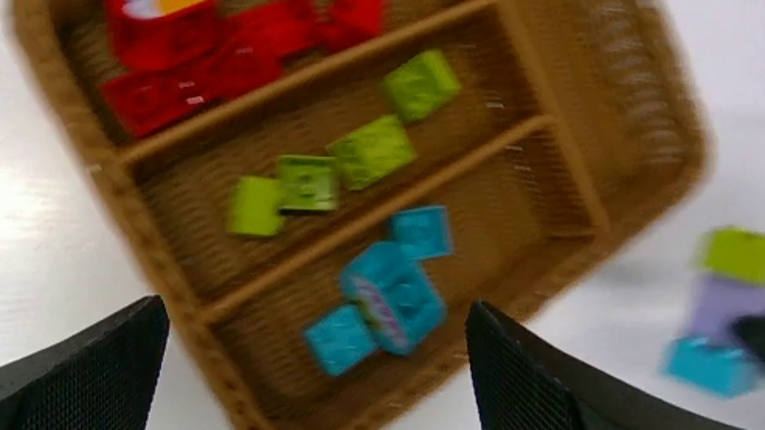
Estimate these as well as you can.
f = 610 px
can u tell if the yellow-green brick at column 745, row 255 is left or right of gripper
Right.
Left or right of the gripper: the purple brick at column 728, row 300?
Right.
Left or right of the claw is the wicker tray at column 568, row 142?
Right.
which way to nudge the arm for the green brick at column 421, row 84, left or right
Right.
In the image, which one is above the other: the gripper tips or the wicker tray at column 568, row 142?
The wicker tray at column 568, row 142.
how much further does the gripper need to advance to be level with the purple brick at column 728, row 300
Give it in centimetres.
Around 8.6 centimeters.
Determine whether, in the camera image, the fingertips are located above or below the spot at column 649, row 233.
Below.
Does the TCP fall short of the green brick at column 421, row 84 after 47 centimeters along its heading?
No.
